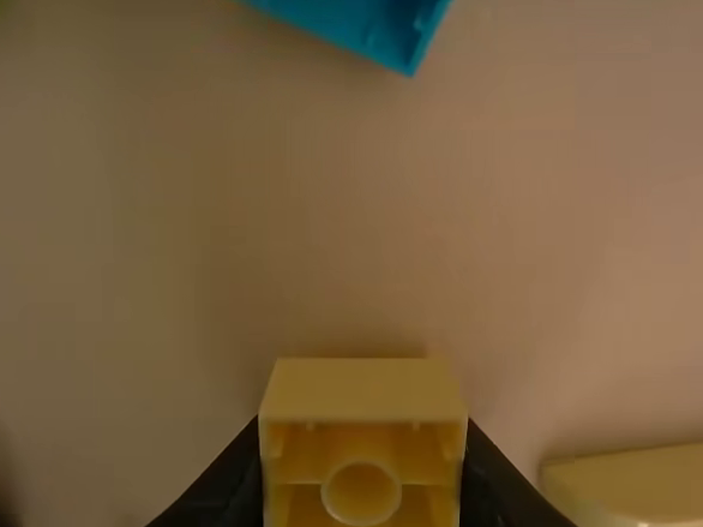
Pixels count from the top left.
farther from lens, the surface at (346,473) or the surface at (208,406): the surface at (208,406)
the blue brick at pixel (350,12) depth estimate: 2.6 inches
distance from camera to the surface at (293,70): 3.1 inches
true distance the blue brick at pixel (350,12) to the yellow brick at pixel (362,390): 2.3 inches
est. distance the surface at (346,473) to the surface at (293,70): 2.7 inches
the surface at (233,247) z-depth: 3.5 inches
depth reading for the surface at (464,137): 3.2 inches
